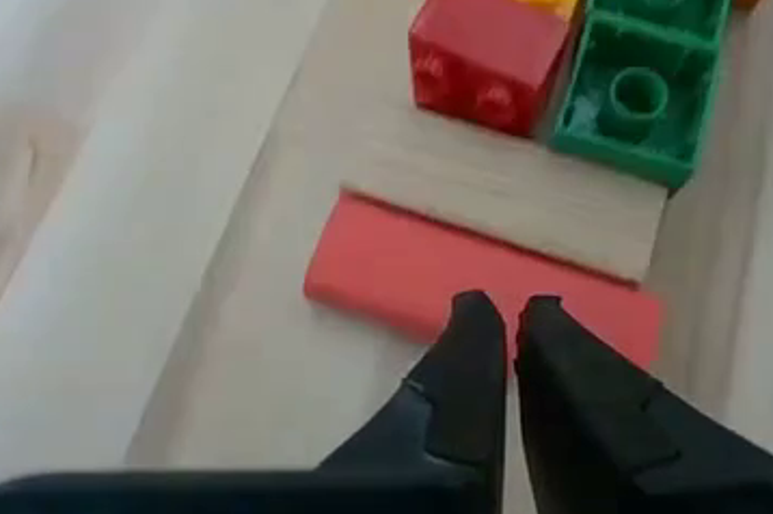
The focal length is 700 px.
Operator: To move the green block at column 648, row 48 toward the frame edge it is already nearest, should the wrist yaw left or right?
Robot: left
Operator: If the aim is to nudge the green block at column 648, row 48 so it ends up further from the red cube at column 486, row 50, should the gripper contact the green block at column 648, row 48 on its left or right side from the camera's perspective?
Robot: left
Operator: If the image is covered over from the bottom upward, is the green block at column 648, row 48 hidden before the bare wooden bar at column 497, row 197?
Robot: no
